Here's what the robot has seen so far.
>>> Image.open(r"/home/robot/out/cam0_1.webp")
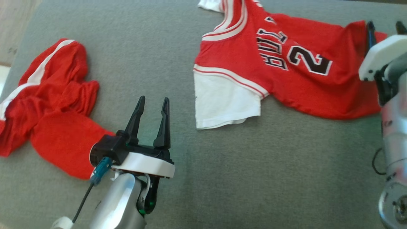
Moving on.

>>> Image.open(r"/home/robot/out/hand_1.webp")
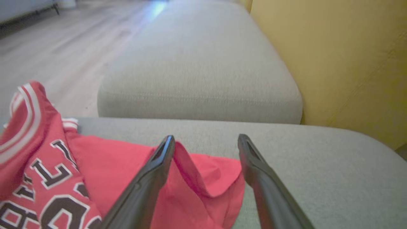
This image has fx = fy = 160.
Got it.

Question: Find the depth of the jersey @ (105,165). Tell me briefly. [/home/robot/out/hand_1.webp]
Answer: Somewhere near 18.5 centimetres.

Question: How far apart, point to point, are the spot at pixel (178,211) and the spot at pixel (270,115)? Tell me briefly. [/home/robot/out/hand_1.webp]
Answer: Estimated: 33.6 centimetres.

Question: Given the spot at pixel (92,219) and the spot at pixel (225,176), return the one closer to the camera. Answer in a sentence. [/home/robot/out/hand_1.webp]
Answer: The spot at pixel (92,219) is closest.

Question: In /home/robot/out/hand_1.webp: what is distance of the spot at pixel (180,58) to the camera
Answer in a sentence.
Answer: That's 44.2 centimetres.

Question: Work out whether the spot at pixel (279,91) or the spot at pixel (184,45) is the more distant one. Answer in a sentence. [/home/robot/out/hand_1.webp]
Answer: The spot at pixel (184,45), it's more distant.

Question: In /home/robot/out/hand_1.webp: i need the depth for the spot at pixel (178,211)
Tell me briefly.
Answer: Close to 13.1 centimetres.

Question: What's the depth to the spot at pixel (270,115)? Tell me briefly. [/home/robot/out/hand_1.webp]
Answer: Roughly 39.1 centimetres.

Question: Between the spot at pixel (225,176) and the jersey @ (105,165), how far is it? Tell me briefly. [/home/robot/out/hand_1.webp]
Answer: About 14.3 centimetres, straight-line.

